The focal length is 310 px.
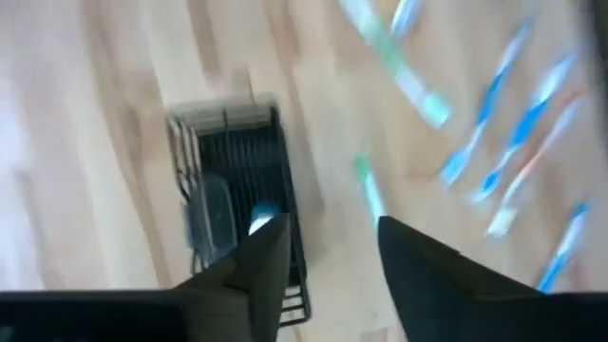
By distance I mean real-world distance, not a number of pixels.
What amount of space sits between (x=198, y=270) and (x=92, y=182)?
0.14 m

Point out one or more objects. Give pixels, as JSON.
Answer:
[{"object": "caddy", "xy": [233, 209]}]

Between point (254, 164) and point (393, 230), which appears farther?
point (254, 164)

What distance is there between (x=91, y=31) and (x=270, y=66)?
0.18 m

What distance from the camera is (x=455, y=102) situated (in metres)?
0.33

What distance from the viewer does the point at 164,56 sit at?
31.0cm

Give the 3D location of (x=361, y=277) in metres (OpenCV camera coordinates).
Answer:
(0.057, 0.106, 0.318)

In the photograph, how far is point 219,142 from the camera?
12.03 inches

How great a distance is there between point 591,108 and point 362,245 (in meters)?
0.29

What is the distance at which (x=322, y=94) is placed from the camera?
12.53 inches

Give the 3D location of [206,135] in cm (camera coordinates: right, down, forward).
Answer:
(-9.9, -3.9, 30.7)

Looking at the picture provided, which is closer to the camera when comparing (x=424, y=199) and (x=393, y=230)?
(x=393, y=230)

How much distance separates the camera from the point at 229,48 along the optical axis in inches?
12.33

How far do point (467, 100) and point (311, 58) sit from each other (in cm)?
17.2

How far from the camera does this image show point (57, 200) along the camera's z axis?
299 millimetres

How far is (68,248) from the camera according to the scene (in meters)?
0.30

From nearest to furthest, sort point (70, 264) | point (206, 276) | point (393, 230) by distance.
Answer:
point (206, 276), point (393, 230), point (70, 264)

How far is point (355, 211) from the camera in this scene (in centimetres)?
31.8
